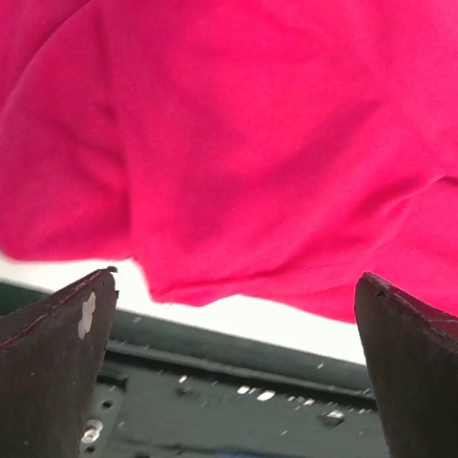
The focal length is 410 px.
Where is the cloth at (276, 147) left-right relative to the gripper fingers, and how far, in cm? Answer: Measured sideways from the fingers, the position of the cloth at (276, 147) is 2.3 cm to the right.
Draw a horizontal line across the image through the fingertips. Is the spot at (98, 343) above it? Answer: No.
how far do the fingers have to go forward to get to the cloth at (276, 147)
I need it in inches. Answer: For the fingertips to be even with the cloth at (276, 147), the arm must advance 3.5 in.
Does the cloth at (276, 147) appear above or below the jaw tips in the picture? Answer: In the picture, the cloth at (276, 147) is above the jaw tips.
